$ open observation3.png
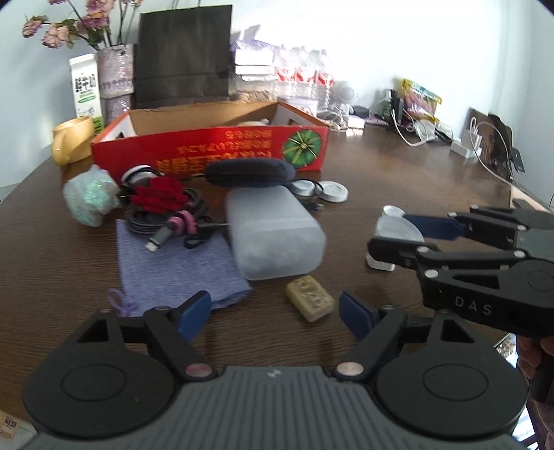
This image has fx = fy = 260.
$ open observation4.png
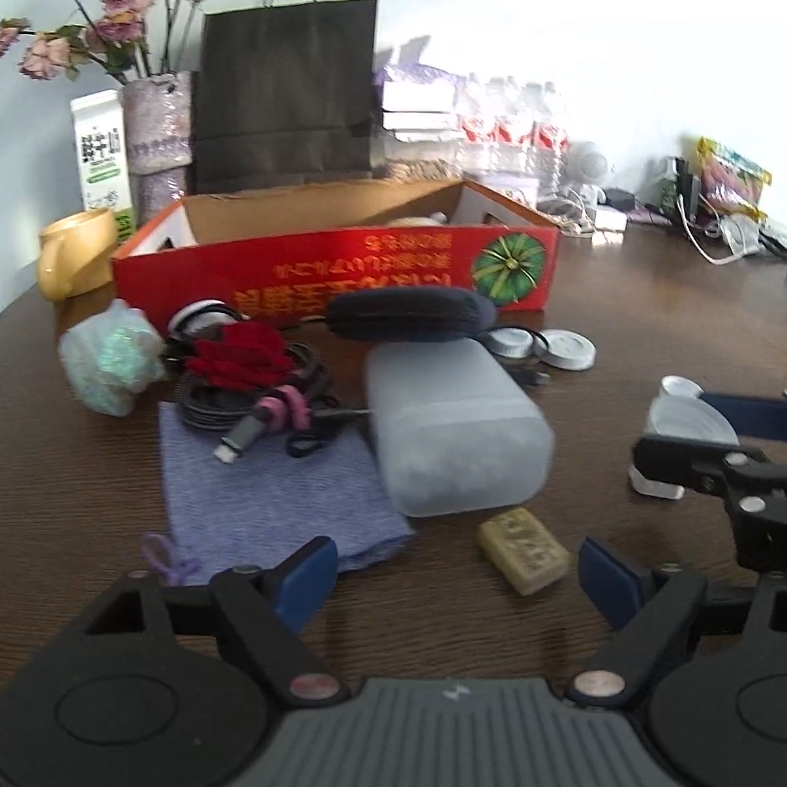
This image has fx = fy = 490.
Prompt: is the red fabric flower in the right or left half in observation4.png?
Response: left

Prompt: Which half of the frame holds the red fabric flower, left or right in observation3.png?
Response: left

